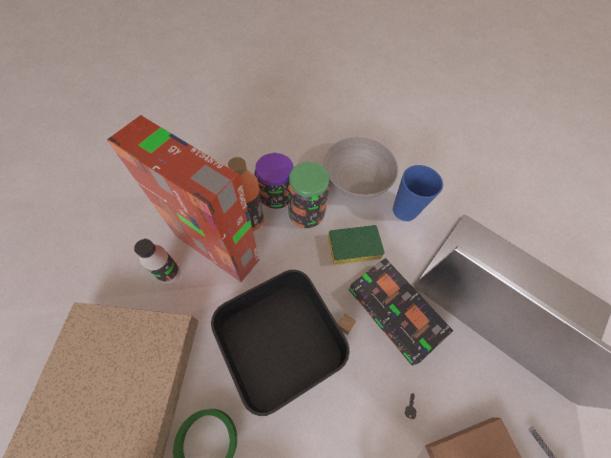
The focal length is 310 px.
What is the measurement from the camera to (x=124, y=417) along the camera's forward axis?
1.547 feet

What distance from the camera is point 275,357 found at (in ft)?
1.84

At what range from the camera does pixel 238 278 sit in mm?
610

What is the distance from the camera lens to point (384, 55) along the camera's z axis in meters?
1.00

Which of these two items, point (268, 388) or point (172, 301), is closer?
point (268, 388)

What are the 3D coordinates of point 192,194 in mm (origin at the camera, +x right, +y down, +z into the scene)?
(-138, -43, 383)

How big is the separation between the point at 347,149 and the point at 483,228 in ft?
1.17

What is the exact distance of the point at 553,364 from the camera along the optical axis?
0.50 metres

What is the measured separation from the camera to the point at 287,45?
3.306ft

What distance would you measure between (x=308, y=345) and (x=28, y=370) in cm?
48.5

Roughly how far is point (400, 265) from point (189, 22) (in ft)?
3.42

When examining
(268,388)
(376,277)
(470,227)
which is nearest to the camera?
(268,388)

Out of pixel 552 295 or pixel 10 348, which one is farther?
pixel 552 295

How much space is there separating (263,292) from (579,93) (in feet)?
3.64

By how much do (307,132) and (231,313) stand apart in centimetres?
50.3

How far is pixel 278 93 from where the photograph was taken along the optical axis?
0.90m

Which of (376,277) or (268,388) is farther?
(376,277)

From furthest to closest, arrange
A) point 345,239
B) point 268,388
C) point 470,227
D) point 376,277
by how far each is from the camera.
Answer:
1. point 470,227
2. point 345,239
3. point 376,277
4. point 268,388

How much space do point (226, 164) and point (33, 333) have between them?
0.50 m

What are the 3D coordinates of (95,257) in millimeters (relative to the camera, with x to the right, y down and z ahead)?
(-429, 58, 642)

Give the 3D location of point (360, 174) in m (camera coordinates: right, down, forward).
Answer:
(0.134, -0.134, 0.764)

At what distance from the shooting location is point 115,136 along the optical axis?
0.42 meters

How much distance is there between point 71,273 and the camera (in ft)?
2.05
